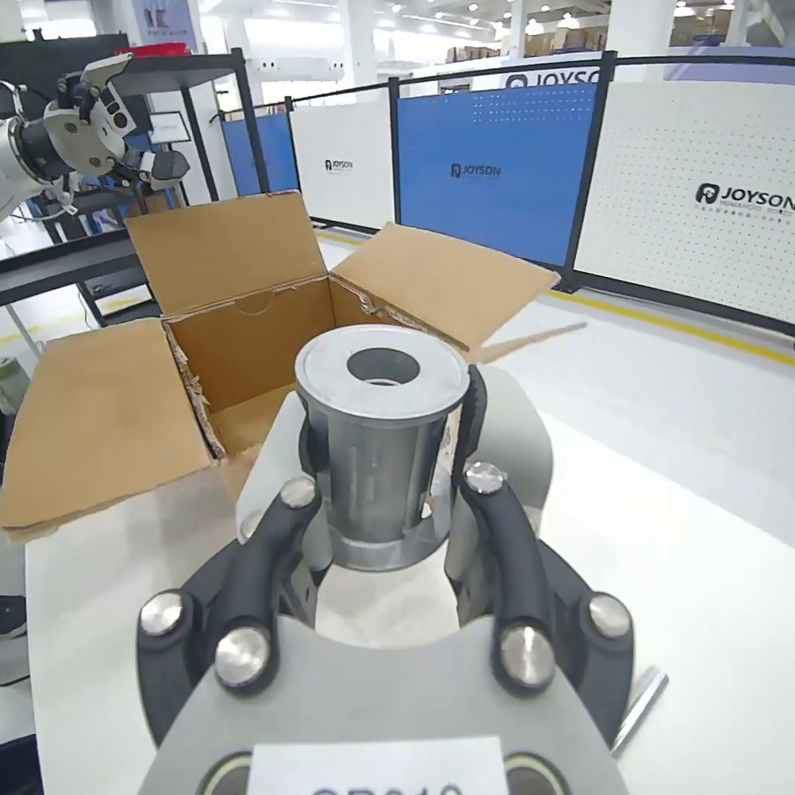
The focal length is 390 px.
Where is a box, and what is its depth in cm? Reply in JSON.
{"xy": [130, 409], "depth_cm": 29.3}
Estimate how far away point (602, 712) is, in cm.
5.7
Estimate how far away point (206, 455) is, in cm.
25.4
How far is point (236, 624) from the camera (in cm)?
6.4
